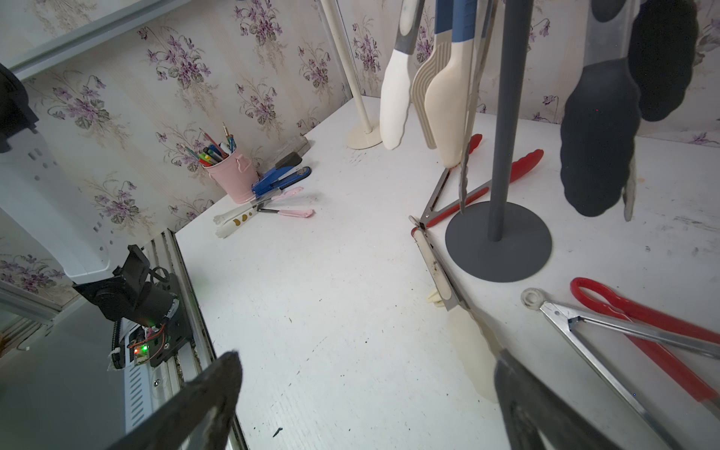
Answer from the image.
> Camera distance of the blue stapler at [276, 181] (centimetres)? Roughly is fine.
The blue stapler at [276, 181] sits about 65 cm away.
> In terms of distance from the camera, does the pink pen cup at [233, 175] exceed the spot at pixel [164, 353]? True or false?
True
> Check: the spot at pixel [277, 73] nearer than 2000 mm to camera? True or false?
True
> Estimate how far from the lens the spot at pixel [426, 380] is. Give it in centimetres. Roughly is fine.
It's about 29 cm away.
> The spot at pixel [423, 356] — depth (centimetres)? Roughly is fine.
Its depth is about 31 cm.
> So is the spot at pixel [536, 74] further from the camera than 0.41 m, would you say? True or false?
True
